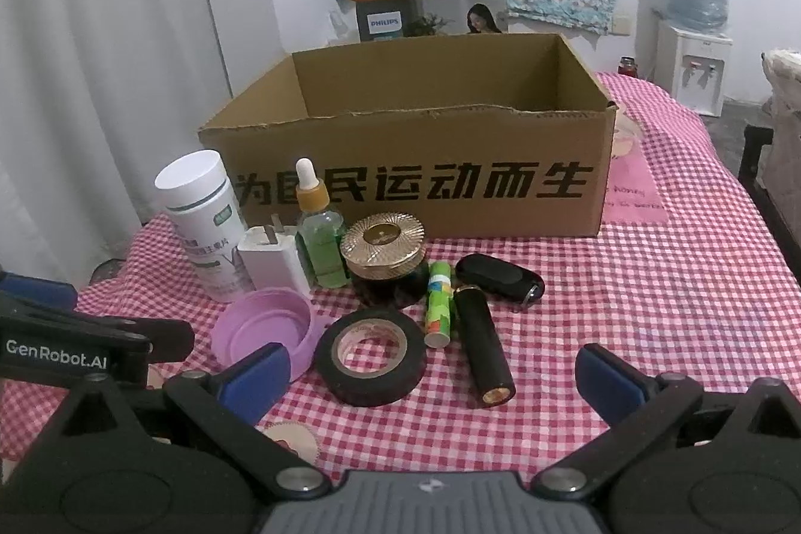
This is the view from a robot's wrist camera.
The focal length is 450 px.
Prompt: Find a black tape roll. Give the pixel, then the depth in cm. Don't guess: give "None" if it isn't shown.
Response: 373,356, 26.8 cm

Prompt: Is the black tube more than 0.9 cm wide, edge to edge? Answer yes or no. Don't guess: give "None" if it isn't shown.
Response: Yes

